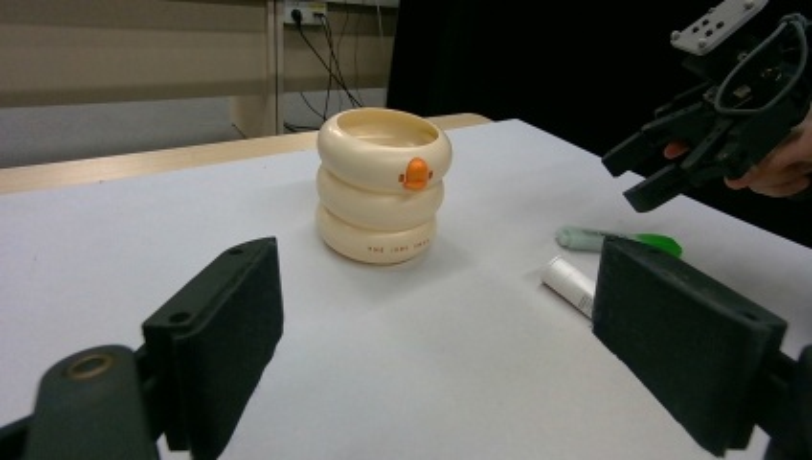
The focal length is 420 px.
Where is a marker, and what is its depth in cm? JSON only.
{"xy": [577, 238], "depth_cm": 38.5}
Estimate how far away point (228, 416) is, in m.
0.072
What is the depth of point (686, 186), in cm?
30.7
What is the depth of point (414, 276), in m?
0.324
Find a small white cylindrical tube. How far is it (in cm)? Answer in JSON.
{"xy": [567, 282], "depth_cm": 31.6}
